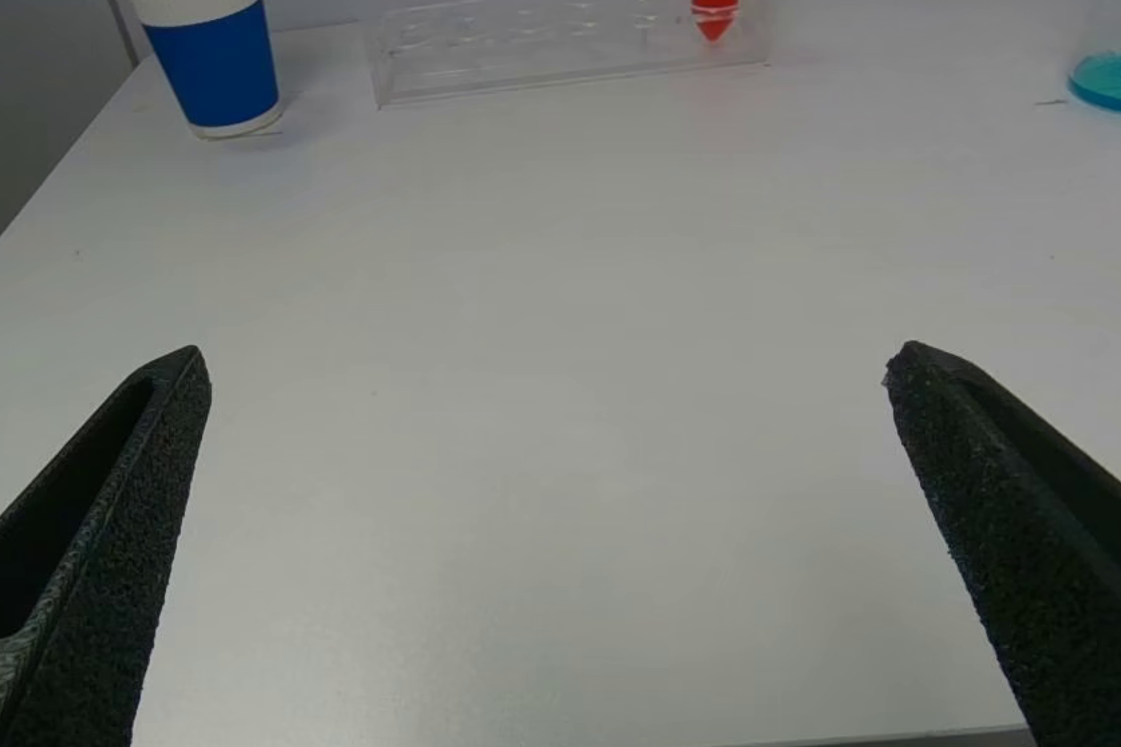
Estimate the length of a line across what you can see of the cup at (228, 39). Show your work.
Actual span ≈ 6.7 cm
Edge pixels: (154, 51), (268, 34)
Span in the image = √((268 − 154)² + (51 − 34)²) = 115 px
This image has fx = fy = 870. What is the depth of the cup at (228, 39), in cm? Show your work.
Distance from the camera = focal length × actual span / span in the image = 870 × 6.7 / 115 = 50.7 cm
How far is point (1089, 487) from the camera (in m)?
0.090
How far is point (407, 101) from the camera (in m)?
0.543
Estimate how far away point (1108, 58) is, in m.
0.432
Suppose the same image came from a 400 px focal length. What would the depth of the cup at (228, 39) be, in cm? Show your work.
Distance from the camera = focal length × actual span / span in the image = 400 × 6.7 / 115 = 23.3 cm
